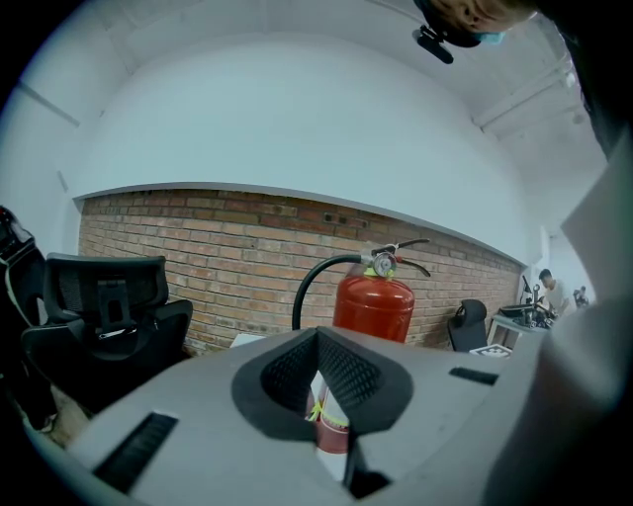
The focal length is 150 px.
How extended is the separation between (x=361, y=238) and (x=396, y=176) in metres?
0.354

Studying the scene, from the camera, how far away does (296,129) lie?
54.3 centimetres

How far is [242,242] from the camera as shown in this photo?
668 mm

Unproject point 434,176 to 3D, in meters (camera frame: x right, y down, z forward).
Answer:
(0.677, -0.446, 0.656)

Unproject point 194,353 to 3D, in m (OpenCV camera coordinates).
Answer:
(-0.698, 0.571, 0.625)

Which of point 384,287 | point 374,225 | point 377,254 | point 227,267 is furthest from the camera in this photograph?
point 374,225

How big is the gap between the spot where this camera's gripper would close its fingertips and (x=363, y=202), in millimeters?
591

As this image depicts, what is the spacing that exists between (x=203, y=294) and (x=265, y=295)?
0.331m

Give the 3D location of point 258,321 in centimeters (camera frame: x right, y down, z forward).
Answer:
(-28.1, 33.3, 67.8)

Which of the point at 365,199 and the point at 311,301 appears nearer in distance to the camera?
the point at 365,199

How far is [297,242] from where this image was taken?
0.703 m

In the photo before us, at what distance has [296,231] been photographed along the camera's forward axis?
27.64 inches

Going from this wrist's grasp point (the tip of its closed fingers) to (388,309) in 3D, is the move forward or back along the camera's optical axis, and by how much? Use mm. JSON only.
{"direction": "forward", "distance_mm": 73}

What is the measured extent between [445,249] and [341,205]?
2.680ft

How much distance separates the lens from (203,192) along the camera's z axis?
63.3cm

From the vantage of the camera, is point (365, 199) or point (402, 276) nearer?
point (365, 199)

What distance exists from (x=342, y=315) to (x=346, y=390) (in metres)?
0.145

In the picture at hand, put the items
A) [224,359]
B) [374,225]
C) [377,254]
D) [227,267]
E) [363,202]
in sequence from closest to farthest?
[224,359] < [377,254] < [363,202] < [227,267] < [374,225]

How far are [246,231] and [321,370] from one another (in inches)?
27.23

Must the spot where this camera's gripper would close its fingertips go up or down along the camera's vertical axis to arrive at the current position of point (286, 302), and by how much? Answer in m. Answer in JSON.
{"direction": "down", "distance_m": 0.181}

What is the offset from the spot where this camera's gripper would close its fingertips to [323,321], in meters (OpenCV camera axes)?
(0.036, 0.289, 0.612)

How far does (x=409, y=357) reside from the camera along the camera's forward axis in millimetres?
59

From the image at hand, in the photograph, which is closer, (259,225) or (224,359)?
(224,359)

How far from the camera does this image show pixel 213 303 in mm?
647

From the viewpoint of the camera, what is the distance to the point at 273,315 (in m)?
0.688

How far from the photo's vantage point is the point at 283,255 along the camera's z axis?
0.695 m

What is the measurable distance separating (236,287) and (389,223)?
0.859 metres
